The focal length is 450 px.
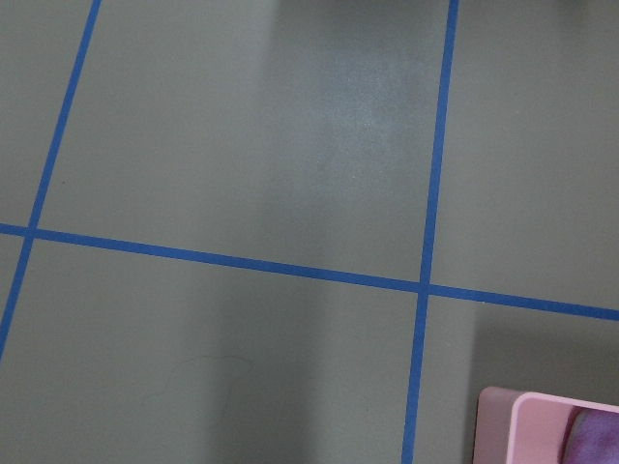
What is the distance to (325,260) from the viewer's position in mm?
438

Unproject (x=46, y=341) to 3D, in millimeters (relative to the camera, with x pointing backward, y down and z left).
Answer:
(-436, 109, 257)

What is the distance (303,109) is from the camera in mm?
469

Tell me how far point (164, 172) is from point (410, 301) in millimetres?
279

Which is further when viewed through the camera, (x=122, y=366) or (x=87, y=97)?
(x=87, y=97)

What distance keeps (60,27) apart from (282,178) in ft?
1.021

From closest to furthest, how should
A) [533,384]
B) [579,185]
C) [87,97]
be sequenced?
[533,384]
[579,185]
[87,97]

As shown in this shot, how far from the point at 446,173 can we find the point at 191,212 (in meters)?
0.259

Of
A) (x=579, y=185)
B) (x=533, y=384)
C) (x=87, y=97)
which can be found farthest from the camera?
(x=87, y=97)

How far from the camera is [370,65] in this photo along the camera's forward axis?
47.5 centimetres

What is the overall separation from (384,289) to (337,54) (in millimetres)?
254

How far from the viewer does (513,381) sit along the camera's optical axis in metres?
0.410

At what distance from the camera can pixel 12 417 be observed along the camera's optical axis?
0.424 m

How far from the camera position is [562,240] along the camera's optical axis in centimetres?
43.1

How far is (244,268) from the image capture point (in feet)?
1.446

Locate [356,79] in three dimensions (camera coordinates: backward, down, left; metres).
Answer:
(-0.472, -0.159, -0.048)

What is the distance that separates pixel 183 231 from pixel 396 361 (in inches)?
9.56

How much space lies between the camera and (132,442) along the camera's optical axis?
0.415m

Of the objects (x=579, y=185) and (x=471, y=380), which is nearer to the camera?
(x=471, y=380)

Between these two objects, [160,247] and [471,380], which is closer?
[471,380]

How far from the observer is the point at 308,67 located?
1.568 feet

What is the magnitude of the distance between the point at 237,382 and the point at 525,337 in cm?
27.2

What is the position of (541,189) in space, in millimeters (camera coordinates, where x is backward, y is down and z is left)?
(-441, -40, -227)
